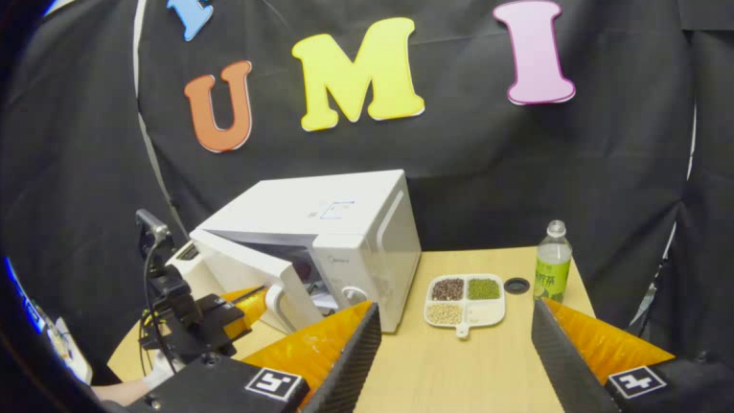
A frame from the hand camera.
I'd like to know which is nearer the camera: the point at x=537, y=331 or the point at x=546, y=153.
The point at x=537, y=331.
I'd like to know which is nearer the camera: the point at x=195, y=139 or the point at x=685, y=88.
The point at x=685, y=88.
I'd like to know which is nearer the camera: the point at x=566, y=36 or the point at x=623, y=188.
The point at x=566, y=36.
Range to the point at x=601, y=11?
The depth is 0.418 m.
